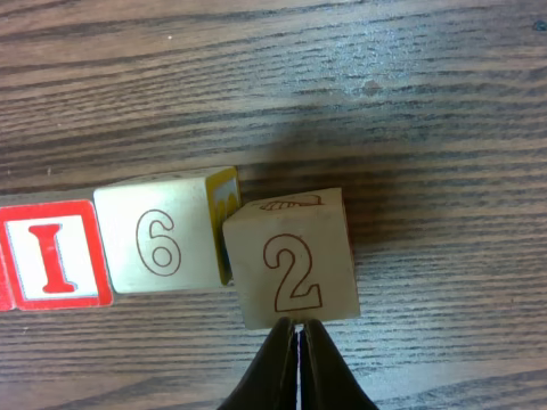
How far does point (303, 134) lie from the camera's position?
0.375 feet

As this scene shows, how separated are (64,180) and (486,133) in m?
0.138

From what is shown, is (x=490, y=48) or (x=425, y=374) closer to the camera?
(x=490, y=48)

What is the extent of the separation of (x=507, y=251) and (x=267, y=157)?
0.081 meters

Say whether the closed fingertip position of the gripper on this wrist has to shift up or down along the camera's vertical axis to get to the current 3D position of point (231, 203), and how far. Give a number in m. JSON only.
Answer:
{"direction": "up", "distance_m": 0.035}

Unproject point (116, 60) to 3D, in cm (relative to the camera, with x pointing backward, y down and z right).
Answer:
(-12.0, -4.6, -5.0)

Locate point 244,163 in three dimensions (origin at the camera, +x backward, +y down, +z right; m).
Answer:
(-0.119, -0.013, -0.009)

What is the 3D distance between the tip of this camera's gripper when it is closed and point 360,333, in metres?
0.039

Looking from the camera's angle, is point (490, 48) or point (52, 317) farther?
point (52, 317)

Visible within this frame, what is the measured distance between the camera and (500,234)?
11.0 centimetres

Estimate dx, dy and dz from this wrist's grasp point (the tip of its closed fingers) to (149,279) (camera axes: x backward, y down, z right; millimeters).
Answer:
(-4, -15, -38)

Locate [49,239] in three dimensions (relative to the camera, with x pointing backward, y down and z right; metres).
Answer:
(-0.101, 0.009, -0.059)

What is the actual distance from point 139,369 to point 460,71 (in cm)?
15.0

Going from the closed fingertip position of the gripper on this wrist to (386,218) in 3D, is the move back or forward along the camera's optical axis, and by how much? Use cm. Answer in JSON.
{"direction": "forward", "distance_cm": 2.0}

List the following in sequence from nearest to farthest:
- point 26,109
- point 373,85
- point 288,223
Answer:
point 288,223
point 373,85
point 26,109

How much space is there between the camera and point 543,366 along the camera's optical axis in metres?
0.115

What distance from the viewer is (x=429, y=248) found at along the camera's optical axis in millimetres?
114

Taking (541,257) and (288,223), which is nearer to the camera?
(288,223)

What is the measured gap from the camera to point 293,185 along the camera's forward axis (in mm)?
118

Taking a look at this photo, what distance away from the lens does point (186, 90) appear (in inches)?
4.65

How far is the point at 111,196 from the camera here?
0.315 ft

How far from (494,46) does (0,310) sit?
15.9 cm

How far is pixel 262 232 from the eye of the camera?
0.295ft

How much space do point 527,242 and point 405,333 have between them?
0.048 m

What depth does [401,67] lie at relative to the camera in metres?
0.106

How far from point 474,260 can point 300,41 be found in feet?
0.284

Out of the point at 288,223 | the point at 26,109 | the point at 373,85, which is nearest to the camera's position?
the point at 288,223
